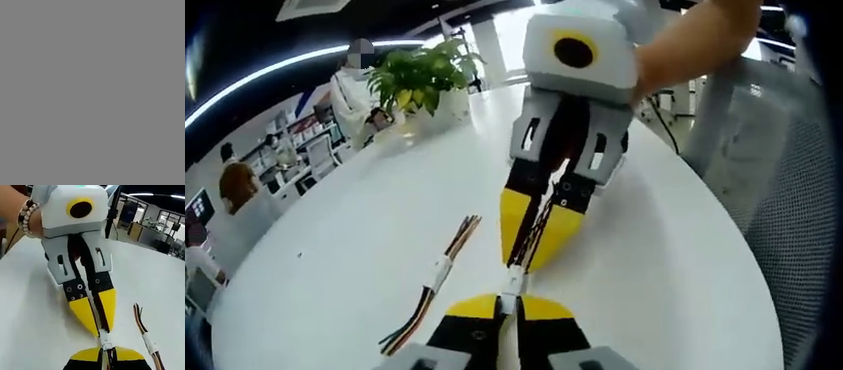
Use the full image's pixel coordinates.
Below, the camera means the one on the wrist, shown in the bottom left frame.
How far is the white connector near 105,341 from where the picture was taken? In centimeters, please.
around 12.6 cm
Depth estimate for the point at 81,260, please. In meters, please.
around 0.174 m
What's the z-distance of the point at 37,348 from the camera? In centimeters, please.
around 11.4 cm
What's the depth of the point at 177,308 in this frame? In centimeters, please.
around 22.8 cm
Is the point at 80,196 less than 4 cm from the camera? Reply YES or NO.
NO
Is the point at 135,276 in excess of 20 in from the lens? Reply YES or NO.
NO
